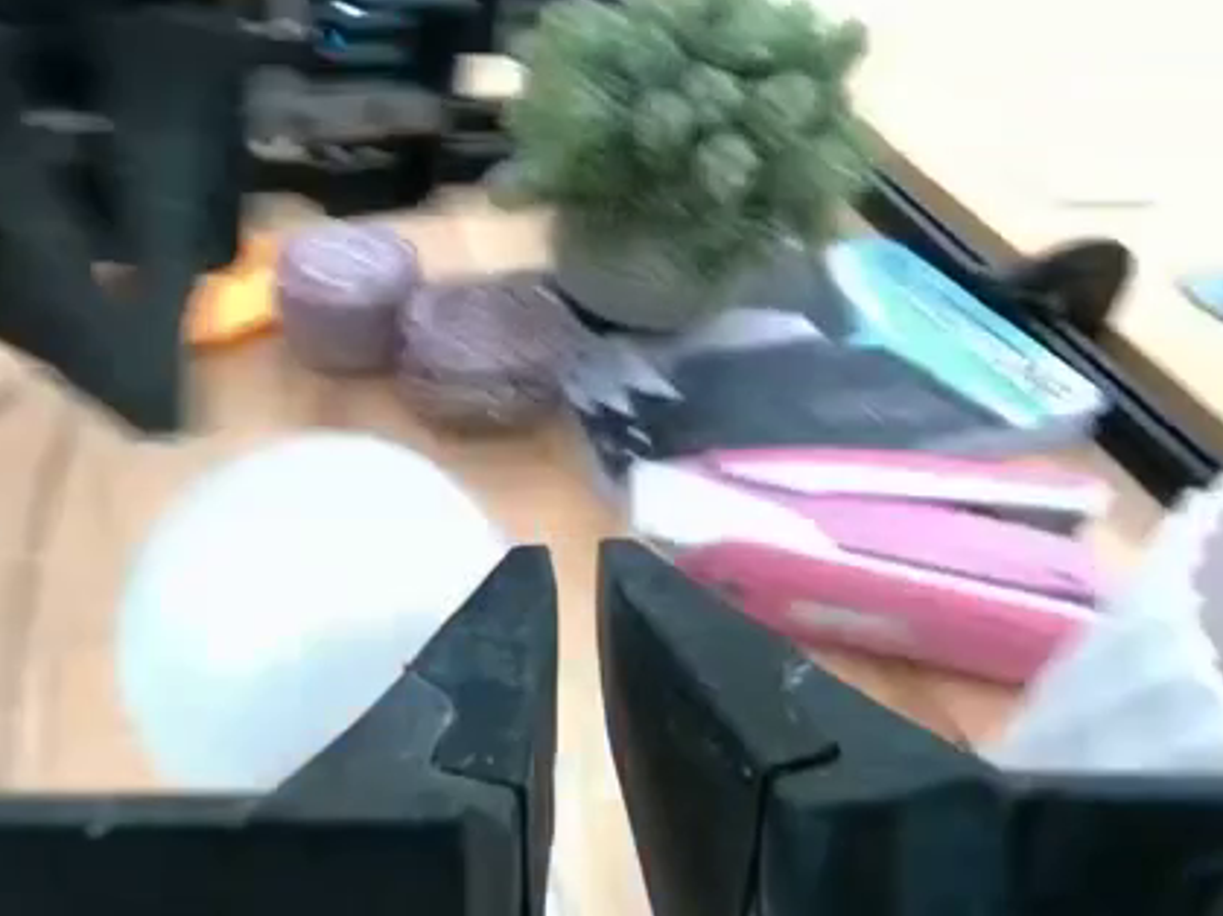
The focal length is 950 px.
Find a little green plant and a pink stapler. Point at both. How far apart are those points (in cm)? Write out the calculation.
Little green plant: at (678, 115), depth ≈ 31.5 cm
Pink stapler: at (885, 552), depth ≈ 29.5 cm
Offset across the image ≈ 15.5 cm
Depth offset = 31.5 - 29.5 = 2.0 cm
Distance = √(offset across the image² + depth offset²) = √(15.5² + 2.0²) = 15.6 cm
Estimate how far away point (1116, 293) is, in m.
0.453
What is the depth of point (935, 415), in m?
0.381
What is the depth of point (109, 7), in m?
0.182
